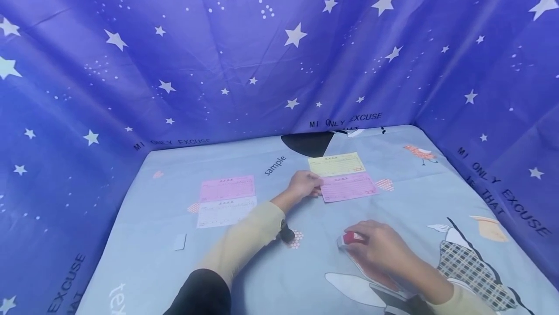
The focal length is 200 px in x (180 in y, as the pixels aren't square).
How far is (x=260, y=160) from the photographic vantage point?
2.286 ft

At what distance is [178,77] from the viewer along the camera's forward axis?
0.505 meters

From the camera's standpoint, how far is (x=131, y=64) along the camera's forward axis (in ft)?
1.598

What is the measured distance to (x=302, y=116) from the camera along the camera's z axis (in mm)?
702

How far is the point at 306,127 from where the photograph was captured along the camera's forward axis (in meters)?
0.737

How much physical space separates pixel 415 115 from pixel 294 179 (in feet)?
1.772

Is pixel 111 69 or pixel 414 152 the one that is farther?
pixel 414 152

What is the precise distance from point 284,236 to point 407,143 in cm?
52.8

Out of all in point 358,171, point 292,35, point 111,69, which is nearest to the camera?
point 292,35

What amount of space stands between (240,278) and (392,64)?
0.709 meters

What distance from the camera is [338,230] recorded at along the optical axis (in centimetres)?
52.0

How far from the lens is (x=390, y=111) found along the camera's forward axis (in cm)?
69.3

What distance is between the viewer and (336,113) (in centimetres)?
68.7

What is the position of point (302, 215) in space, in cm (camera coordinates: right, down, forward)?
(7.1, 17.6, 56.0)

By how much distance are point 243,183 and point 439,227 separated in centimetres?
53.6

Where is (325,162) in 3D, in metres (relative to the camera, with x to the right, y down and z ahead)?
(0.157, 0.018, 0.662)

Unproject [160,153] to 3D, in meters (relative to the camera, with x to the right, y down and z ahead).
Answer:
(-0.433, -0.017, 0.759)

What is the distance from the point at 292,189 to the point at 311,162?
192mm

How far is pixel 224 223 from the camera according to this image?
553mm

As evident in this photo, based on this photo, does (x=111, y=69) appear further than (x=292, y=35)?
Yes

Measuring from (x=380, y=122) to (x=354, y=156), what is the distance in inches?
7.35

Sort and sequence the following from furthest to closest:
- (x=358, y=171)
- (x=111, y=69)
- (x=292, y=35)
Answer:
1. (x=358, y=171)
2. (x=111, y=69)
3. (x=292, y=35)

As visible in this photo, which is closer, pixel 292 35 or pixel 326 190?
pixel 292 35
